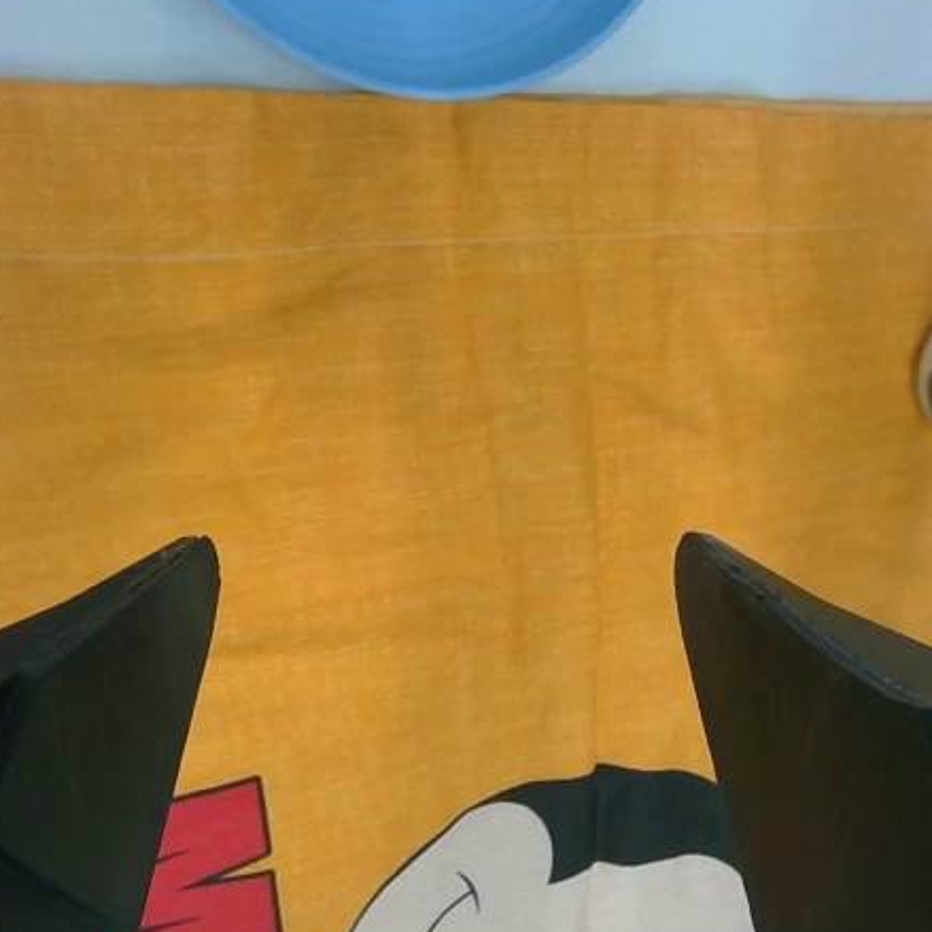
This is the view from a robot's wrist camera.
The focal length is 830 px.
Q1. Am I, at my fingertips, closer than 450 millimeters to the blue plate located at <449, 20>? Answer yes or no.
A1. yes

Q2. How far does the hand have to reach forward to get level with the cloth located at <442, 355>?
A2. 134 millimeters

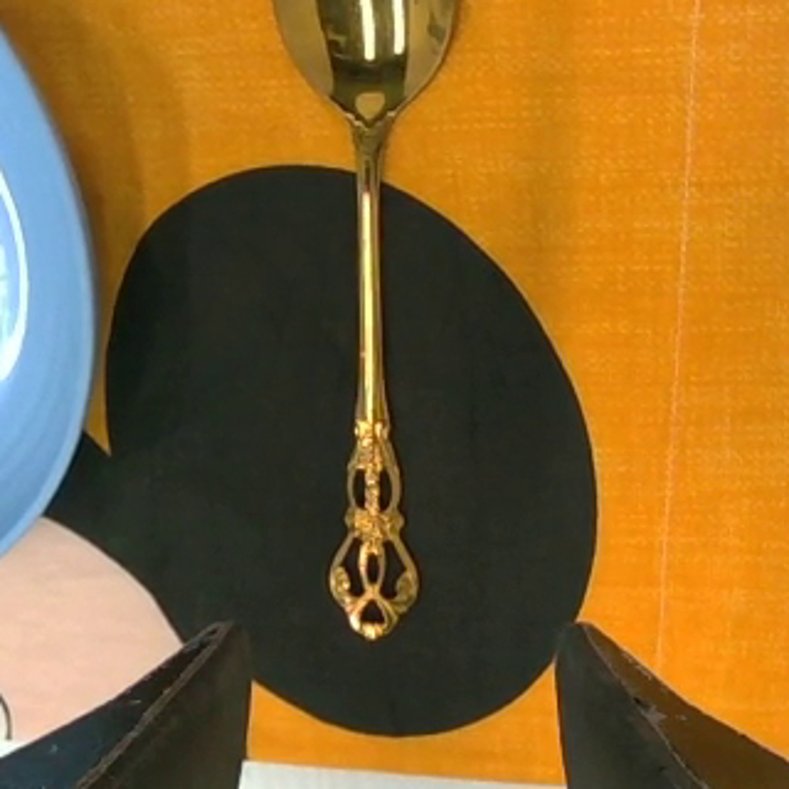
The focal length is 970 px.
Q3. Am I, at my fingertips, closer than 70 millimeters to the orange cloth located at <657, 122>? Answer yes or no.
A3. no

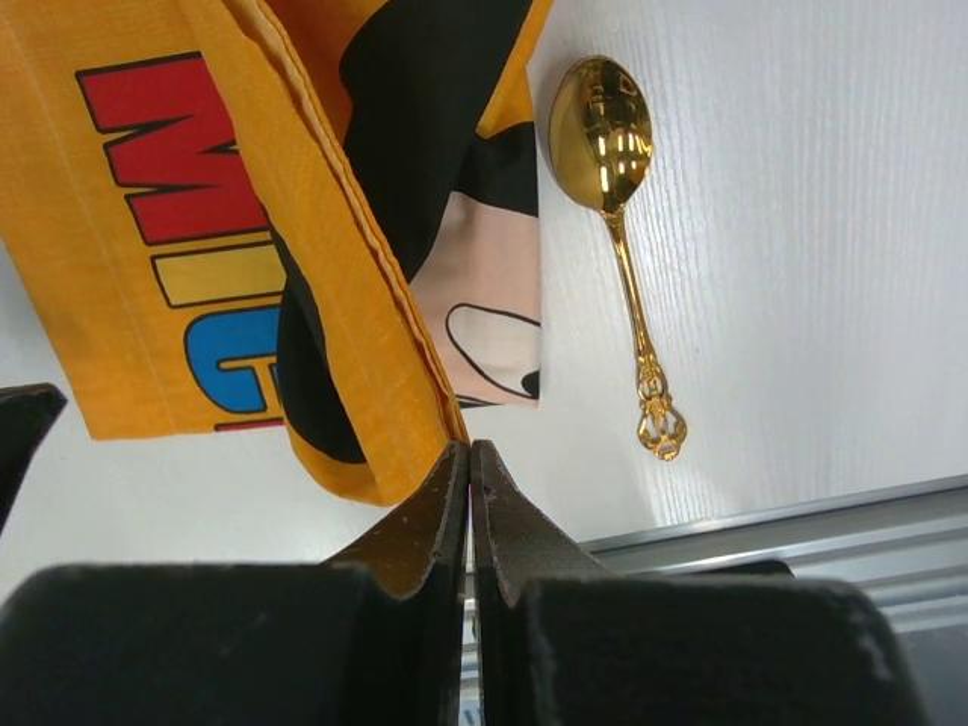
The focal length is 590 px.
Q4. Am I, at my fingertips, closer than 300 millimeters to the gold spoon located at <599, 136>? Answer yes or no.
A4. yes

